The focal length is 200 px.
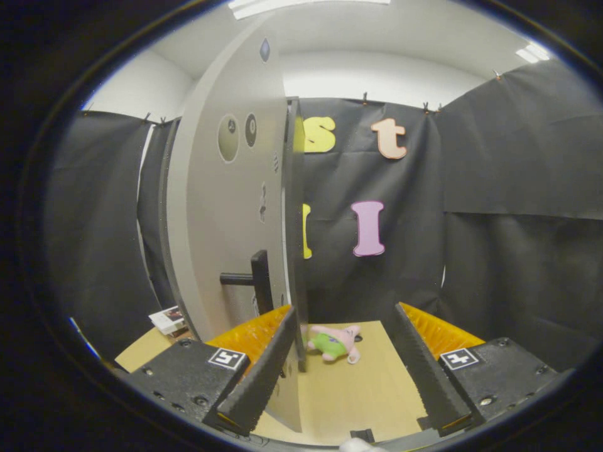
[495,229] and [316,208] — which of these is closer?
[495,229]

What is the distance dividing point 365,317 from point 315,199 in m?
0.806

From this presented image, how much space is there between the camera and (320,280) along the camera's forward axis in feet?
3.301

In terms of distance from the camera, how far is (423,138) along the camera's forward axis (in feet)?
2.839

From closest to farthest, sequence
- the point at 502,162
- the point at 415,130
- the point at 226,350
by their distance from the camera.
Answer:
the point at 226,350 < the point at 502,162 < the point at 415,130

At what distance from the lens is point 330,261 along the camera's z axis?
992 mm

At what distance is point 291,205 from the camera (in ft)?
1.503

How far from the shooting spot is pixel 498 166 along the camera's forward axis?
0.474 meters

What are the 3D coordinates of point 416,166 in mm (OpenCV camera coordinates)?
(586, -365, 889)

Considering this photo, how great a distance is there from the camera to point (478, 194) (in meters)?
0.618

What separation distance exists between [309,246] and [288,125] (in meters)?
0.696

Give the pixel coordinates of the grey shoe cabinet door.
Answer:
(222, 220)

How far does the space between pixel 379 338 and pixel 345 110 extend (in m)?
1.350

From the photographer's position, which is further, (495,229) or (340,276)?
(340,276)

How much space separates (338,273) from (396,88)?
1.331 metres

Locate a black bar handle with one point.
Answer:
[249,279]

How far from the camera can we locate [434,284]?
0.897 m

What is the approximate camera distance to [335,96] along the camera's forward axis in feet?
3.055

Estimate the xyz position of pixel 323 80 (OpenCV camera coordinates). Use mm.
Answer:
(69, -1043, 937)
